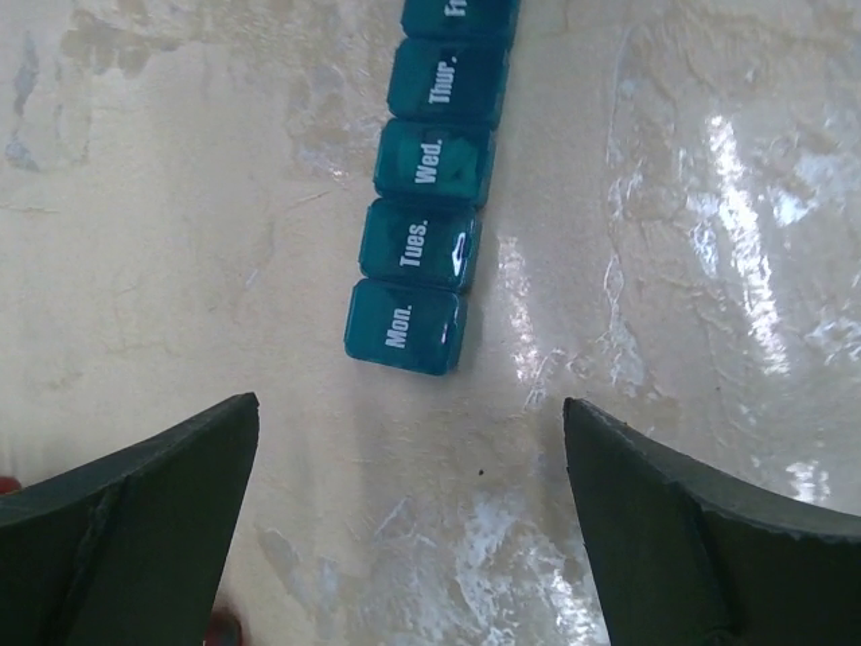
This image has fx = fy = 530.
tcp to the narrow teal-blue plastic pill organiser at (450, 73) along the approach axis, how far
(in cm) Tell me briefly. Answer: Something like 10.1 cm.
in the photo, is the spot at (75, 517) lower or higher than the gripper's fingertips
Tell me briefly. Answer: In the photo, the spot at (75, 517) appears lower than the gripper's fingertips.
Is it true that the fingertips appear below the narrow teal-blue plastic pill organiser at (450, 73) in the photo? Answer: Yes.
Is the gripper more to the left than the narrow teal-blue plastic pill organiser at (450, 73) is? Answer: Yes
